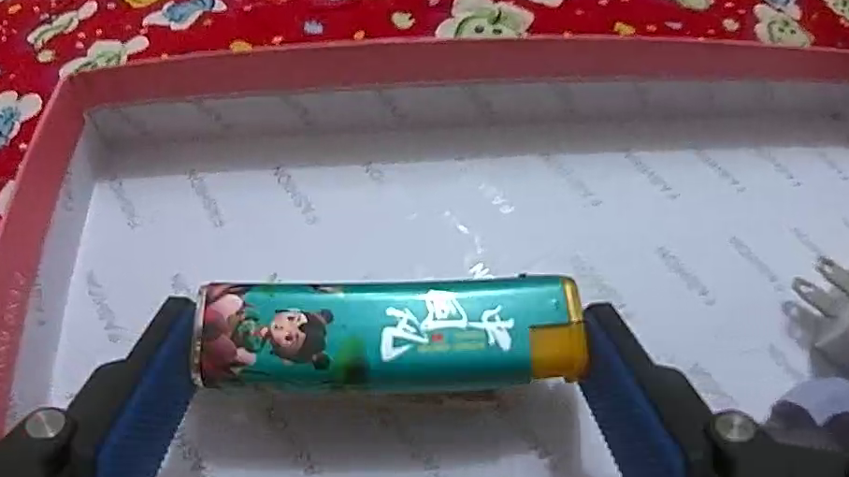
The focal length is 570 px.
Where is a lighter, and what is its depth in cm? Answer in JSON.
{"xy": [387, 335], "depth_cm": 10.6}
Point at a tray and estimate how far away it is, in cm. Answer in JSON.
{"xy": [176, 210], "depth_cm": 15.8}
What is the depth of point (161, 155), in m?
0.17
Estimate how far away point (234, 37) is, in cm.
21.9
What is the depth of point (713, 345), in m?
0.13
